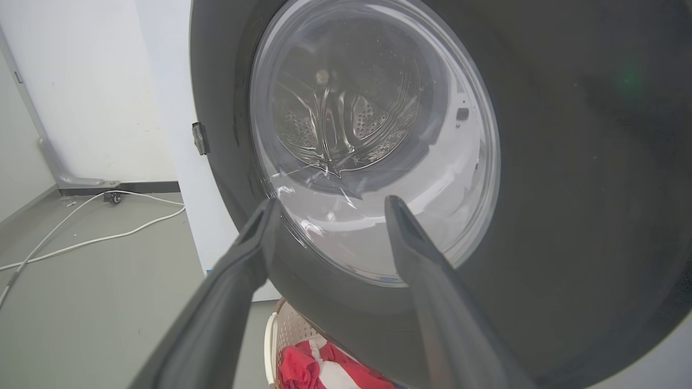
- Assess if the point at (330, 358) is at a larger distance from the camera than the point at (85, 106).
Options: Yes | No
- No
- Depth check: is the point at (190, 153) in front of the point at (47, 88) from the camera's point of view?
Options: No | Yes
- Yes
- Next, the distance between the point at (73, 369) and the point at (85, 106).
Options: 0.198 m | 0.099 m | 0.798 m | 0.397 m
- 0.798 m
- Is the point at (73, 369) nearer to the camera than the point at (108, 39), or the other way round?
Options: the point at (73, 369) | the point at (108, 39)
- the point at (73, 369)
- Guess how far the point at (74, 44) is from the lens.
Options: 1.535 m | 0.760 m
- 0.760 m
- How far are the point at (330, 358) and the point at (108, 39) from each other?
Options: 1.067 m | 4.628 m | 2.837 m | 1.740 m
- 1.067 m
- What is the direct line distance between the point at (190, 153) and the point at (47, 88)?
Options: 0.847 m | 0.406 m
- 0.847 m
